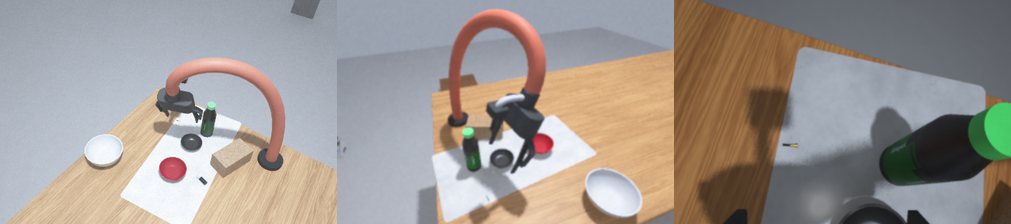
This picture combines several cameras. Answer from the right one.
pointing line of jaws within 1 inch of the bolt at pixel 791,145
No.
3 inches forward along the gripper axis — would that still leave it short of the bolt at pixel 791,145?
Yes.
